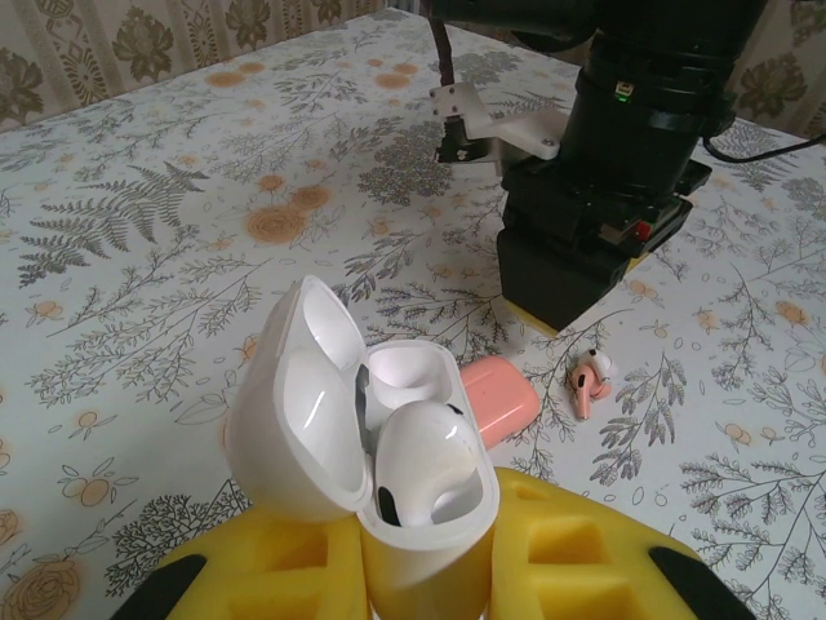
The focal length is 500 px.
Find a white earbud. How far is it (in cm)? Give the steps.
Pixel: (429, 442)
Endpoints: (376, 463), (478, 463)
Size in pixels = 478 - 376 = 102 px
Physical size ≈ 1.5 cm
Depth = focal length · physical size / size in pixels = 500 · 1.5 / 102 = 7.4 cm
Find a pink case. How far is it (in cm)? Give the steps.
Pixel: (503, 397)
Endpoints: (488, 356), (515, 432)
Size in pixels = √((515 - 488)² + (432 - 356)²) = 81 px
Physical size ≈ 4.3 cm
Depth = focal length · physical size / size in pixels = 500 · 4.3 / 81 = 26.5 cm
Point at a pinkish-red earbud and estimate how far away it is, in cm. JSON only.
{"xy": [589, 388], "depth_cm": 28.3}
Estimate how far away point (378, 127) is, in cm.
49.2
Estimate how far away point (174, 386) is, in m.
0.273
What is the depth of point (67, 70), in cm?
48.8
